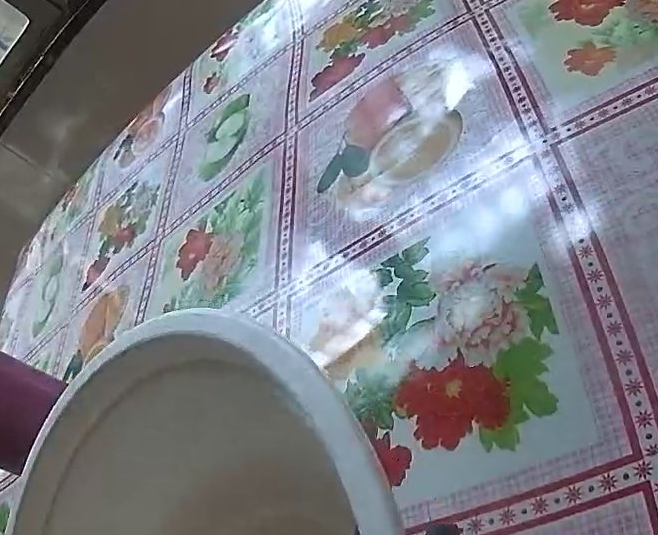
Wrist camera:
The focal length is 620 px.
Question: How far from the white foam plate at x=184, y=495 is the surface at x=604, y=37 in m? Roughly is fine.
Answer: Around 0.22 m.

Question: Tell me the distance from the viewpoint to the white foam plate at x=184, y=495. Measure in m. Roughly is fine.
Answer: Around 0.16 m.

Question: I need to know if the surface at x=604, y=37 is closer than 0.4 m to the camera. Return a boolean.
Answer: True

